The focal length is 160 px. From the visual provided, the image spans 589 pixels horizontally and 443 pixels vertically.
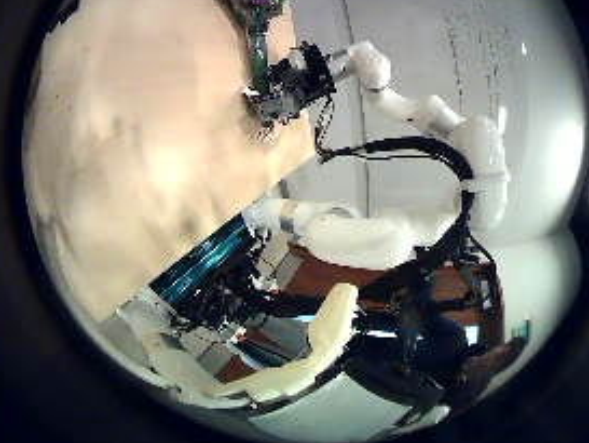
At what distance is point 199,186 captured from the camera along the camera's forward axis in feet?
1.050

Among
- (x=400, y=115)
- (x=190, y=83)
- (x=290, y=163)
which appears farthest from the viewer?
(x=290, y=163)

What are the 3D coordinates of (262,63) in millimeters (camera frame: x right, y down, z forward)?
(-96, -358, 266)

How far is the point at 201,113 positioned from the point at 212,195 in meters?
0.176

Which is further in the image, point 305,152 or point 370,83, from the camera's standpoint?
point 305,152

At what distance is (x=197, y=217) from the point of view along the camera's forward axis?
33.5 cm

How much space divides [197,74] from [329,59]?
30.7cm

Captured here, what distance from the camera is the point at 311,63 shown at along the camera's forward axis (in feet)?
0.805

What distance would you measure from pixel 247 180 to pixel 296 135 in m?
0.287

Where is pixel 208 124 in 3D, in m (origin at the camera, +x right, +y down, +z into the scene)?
(-0.192, -0.184, 0.286)

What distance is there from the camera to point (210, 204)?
352 mm

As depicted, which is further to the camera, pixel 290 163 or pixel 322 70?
pixel 290 163

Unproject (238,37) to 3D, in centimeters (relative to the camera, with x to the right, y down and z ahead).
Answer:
(-17.3, -43.2, 22.9)

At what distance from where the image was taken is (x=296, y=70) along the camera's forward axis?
0.248 meters

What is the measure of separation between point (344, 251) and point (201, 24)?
533 millimetres

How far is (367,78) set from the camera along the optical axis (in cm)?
24.8

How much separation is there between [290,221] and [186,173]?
0.246 metres

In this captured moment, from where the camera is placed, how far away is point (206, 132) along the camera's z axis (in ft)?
0.952

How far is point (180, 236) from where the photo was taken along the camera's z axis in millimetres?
311

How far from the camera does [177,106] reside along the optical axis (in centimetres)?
22.2

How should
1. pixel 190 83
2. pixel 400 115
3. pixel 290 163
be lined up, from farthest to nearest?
pixel 290 163 > pixel 400 115 > pixel 190 83

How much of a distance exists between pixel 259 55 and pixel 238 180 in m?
0.316

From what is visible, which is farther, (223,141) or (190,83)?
(223,141)
